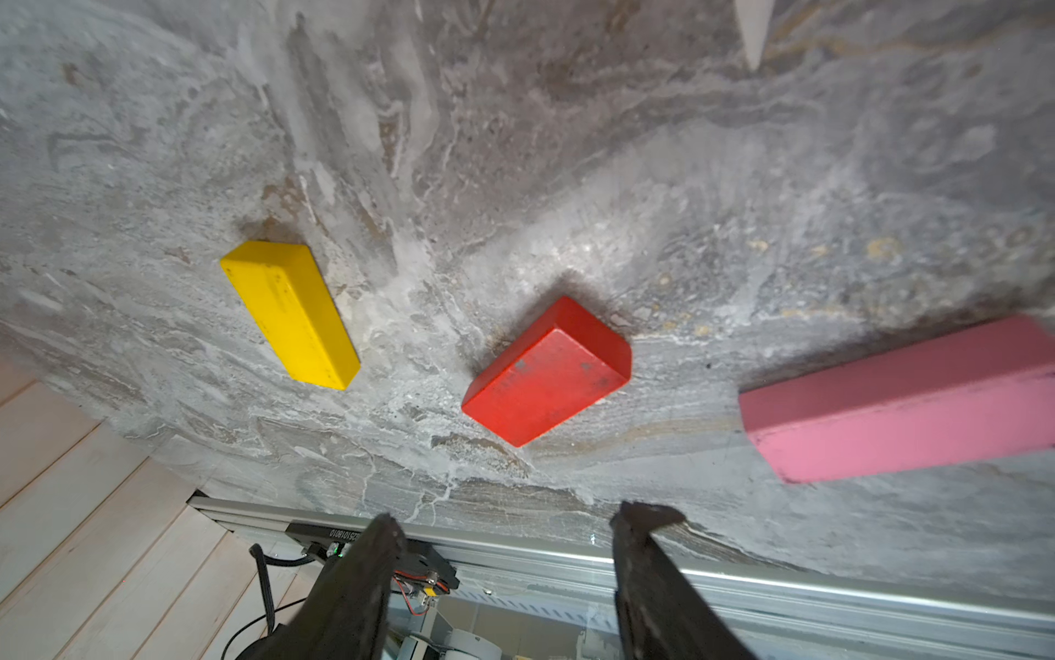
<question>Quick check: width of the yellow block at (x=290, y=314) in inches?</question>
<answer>1.2 inches</answer>
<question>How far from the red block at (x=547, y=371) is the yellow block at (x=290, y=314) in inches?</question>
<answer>3.7 inches</answer>
